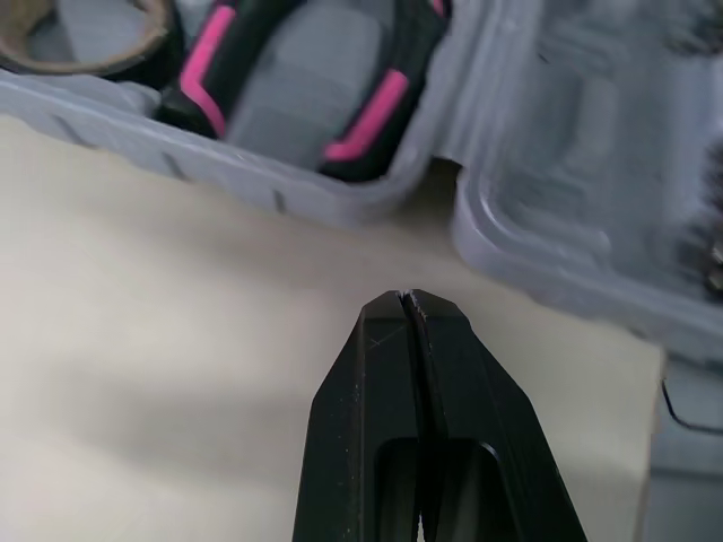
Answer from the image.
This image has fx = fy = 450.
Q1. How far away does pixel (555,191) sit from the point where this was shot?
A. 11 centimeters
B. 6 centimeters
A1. A

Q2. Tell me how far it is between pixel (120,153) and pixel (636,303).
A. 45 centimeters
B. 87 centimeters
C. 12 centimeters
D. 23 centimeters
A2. C

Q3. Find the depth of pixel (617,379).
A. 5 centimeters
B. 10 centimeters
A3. B

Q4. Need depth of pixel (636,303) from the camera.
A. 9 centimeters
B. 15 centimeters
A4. A

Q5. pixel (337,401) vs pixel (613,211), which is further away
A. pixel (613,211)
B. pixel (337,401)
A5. A

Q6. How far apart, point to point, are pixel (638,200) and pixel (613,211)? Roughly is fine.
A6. 1 centimeter

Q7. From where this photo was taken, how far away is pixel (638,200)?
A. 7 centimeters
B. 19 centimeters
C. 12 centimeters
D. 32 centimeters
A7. C

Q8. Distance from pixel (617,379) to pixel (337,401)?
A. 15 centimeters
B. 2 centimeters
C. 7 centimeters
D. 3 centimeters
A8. C

